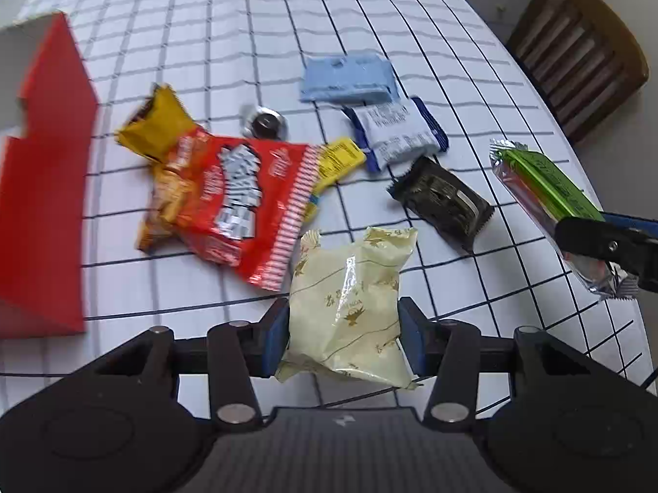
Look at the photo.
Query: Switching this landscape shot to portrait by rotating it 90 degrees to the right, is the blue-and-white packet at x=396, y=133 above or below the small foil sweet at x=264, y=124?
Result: below
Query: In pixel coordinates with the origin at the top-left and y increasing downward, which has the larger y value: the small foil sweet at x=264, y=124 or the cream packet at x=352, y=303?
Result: the cream packet
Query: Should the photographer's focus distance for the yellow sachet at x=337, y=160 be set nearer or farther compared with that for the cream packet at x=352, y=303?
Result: farther
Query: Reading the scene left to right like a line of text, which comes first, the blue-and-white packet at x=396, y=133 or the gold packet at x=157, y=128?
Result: the gold packet
